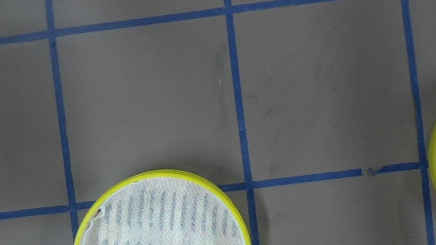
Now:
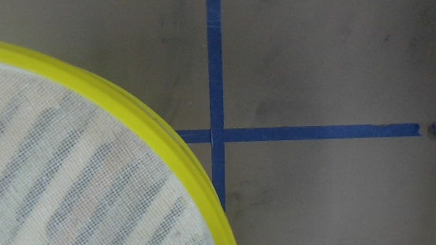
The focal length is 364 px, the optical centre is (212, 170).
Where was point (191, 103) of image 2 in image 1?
[233, 169]
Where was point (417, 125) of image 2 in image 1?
[360, 169]
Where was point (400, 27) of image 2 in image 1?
[340, 119]
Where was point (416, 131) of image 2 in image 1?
[360, 172]
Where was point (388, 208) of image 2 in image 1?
[352, 218]
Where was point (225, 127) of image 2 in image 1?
[253, 180]
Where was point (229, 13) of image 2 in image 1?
[249, 122]
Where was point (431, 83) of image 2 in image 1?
[363, 146]
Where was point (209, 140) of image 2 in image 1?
[244, 188]
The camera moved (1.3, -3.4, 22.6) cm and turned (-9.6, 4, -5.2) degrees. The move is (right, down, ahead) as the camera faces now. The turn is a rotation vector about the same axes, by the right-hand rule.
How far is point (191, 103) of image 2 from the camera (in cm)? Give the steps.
In image 1: (233, 169)
Lens distortion: small
With the camera's turn undone = (233, 169) rotated by (9.6, -4, 5.2) degrees = (210, 108)
Shift in x = 210 - 191 = 19 px
Pixels from centre = 210 - 212 = -2 px
Depth = (focal length * move right - pixels from centre * move ahead) / shift = (364 * 1.3 - (-2) * 22.6) / 19 = (473.2 - (-45.2)) / 19 = 518.4 / 19 = 27.3 cm
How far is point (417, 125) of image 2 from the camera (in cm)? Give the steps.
In image 1: (360, 169)
Lens distortion: small
With the camera's turn undone = (360, 169) rotated by (9.6, -4, 5.2) degrees = (335, 120)
Shift in x = 335 - 417 = -82 px
Pixels from centre = 335 - 212 = 123 px
Depth = (focal length * move right - pixels from centre * move ahead) / shift = (364 * 1.3 - 123 * 22.6) / (-82) = (473.2 - 2779.8) / (-82) = -2306.6 / (-82) = 28.1 cm
